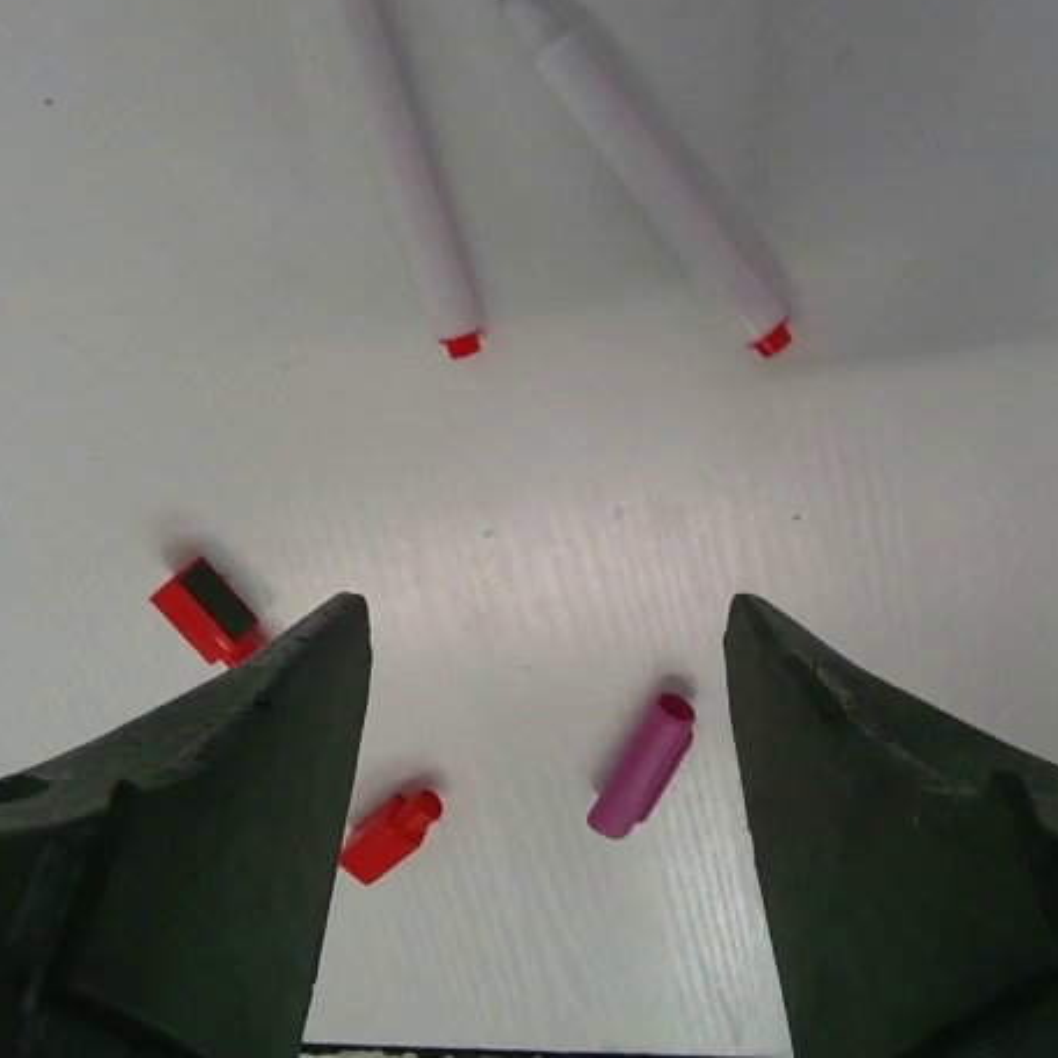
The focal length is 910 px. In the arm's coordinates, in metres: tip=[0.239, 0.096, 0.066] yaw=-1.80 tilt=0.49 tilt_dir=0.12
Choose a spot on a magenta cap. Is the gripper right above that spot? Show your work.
Magenta cap: pixel (660, 743)
Where the gripper would land: (594, 467)
Offset right in the image ≈ 0.018 m
Offset up in the image ≈ -0.070 m
Image right, in the arm's axes = (cos(yaw), sin(yaw)) = (cos(-1.80), sin(-1.80)) = (-0.227, -0.974)
Image up, in the arm's axes = (-sin(yaw), cos(yaw)) = (0.974, -0.227)
Move = offset right * image right + offset up * image up = 0.018 * (-0.227, -0.974) + (-0.070) * (0.974, -0.227) = (-0.072, -0.002) m
New position = tip + move = (0.239, 0.096) + (-0.072, -0.002) = (0.167, 0.094) m
Length of the move = sqrt((-0.072)^2 + (-0.002)^2) = 0.072 m
Lined up (within 0.02 m)? 0.072 >= 0.02, so no
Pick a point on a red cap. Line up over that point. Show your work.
Red cap: pixel (778, 337)
Where the gripper would land: (594, 467)
Offset right in the image ≈ 0.037 m
Offset up in the image ≈ 0.032 m
Image right, in the arm's axes = (cos(yaw), sin(yaw)) = (cos(-1.80), sin(-1.80)) = (-0.227, -0.974)
Image up, in the arm's axes = (-sin(yaw), cos(yaw)) = (0.974, -0.227)
Move = offset right * image right + offset up * image up = 0.037 * (-0.227, -0.974) + 0.032 * (0.974, -0.227) = (0.023, -0.043) m
New position = tip + move = (0.239, 0.096) + (0.023, -0.043) = (0.262, 0.053) m
Length of the move = sqrt(0.023^2 + (-0.043)^2) = 0.049 m
Lined up to begin with (within 0.02 m)? 0.049 >= 0.02, so no
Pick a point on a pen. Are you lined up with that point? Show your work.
Pen: pixel (692, 223)
Where the gripper would land: (594, 467)
Offset right in the image ≈ 0.019 m
Offset up in the image ≈ 0.053 m
Image right, in the arm's axes = (cos(yaw), sin(yaw)) = (cos(-1.80), sin(-1.80)) = (-0.227, -0.974)
Image up, in the arm's axes = (-sin(yaw), cos(yaw)) = (0.974, -0.227)
Move = offset right * image right + offset up * image up = 0.019 * (-0.227, -0.974) + 0.053 * (0.974, -0.227) = (0.047, -0.031) m
New position = tip + move = (0.239, 0.096) + (0.047, -0.031) = (0.286, 0.065) m
Length of the move = sqrt(0.047^2 + (-0.031)^2) = 0.056 m
Lined up (within 0.02 m)? 0.056 >= 0.02, so no
